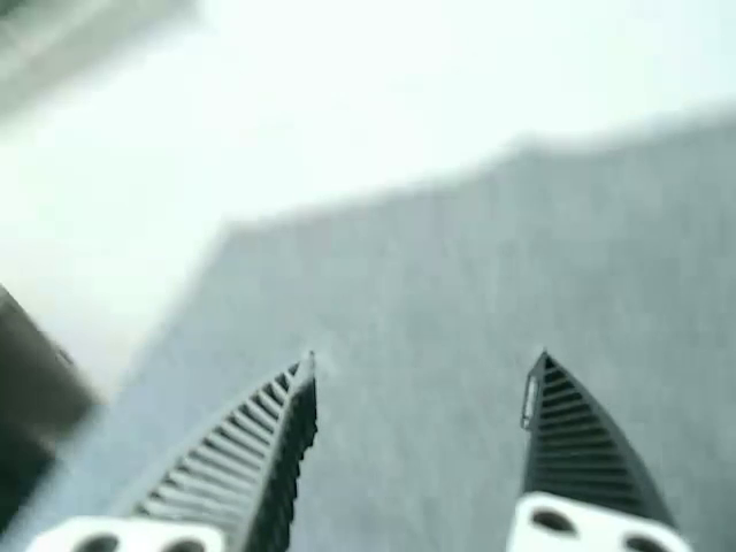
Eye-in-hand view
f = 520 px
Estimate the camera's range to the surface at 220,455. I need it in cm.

9.1 cm.

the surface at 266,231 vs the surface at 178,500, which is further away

The surface at 266,231, it's more distant.

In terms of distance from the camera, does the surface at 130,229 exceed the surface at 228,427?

Yes

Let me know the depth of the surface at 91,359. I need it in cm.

Estimated at 98.5 cm.

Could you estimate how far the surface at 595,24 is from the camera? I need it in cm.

Approximately 39.3 cm.

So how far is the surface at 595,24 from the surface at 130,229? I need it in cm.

My estimate is 58.5 cm.

